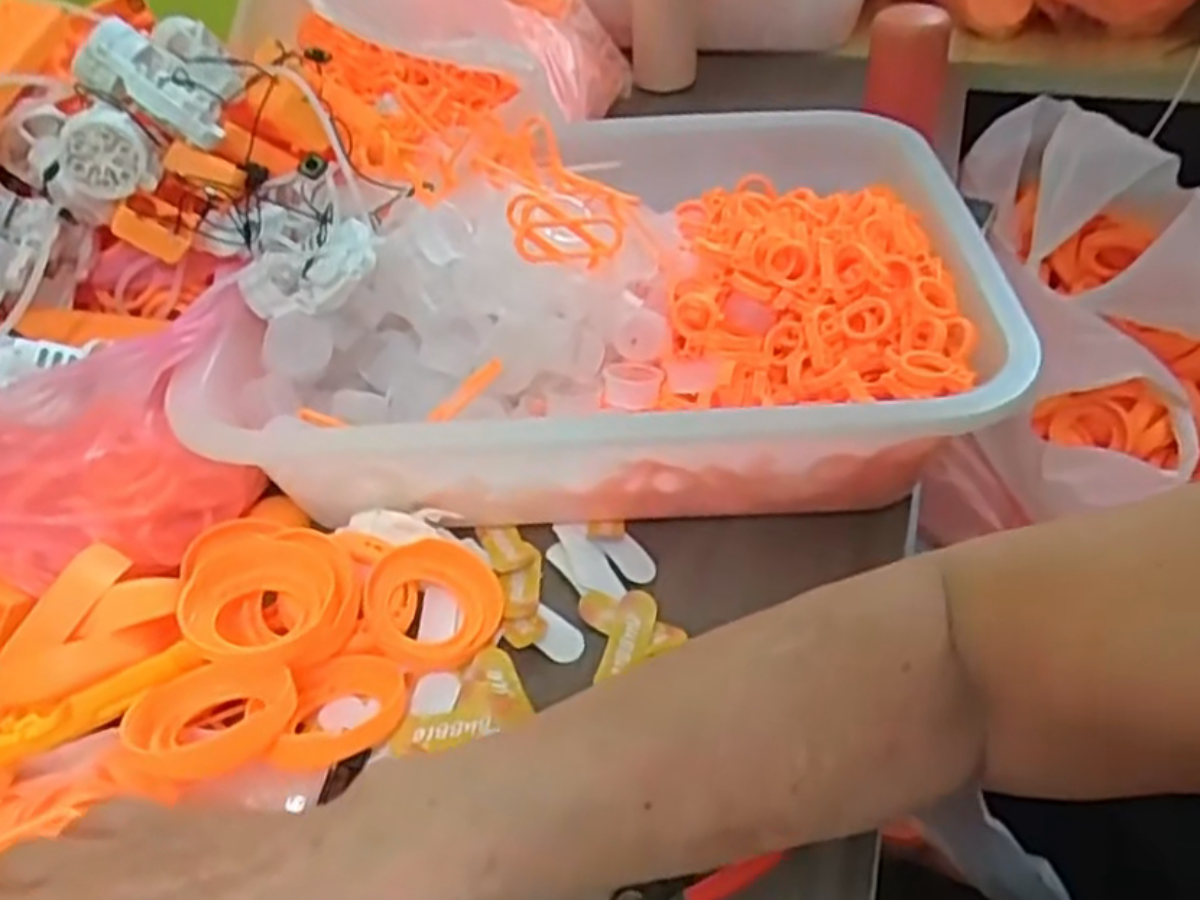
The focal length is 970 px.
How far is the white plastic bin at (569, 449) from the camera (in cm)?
52.6
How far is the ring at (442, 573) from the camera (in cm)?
41.6
